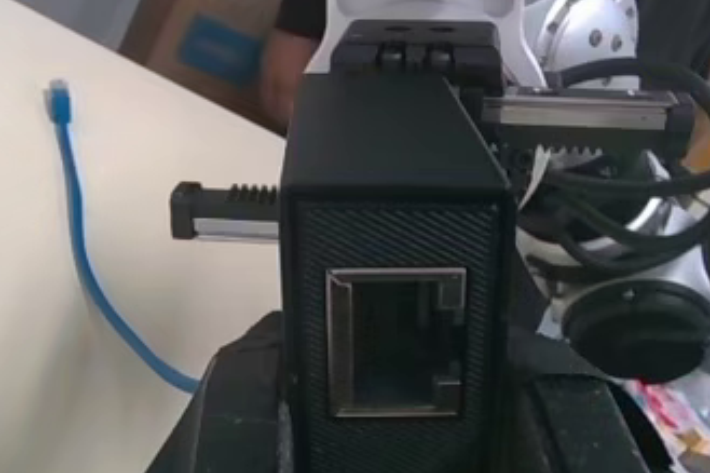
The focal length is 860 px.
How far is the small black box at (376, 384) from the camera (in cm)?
8.1
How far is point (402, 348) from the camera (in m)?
0.079
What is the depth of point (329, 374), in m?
0.079
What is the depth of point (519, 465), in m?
0.075
